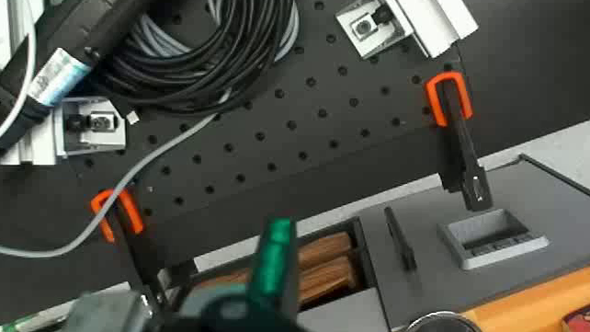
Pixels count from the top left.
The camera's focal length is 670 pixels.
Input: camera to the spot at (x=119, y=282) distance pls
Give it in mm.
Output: 549 mm
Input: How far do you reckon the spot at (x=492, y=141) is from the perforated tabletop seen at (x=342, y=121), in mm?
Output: 115 mm
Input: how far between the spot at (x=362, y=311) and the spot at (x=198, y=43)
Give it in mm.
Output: 414 mm
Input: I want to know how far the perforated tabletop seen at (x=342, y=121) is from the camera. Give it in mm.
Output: 499 mm
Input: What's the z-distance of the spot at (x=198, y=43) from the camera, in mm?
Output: 485 mm
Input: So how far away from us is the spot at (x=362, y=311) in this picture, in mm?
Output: 778 mm
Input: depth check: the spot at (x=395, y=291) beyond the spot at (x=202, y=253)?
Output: yes
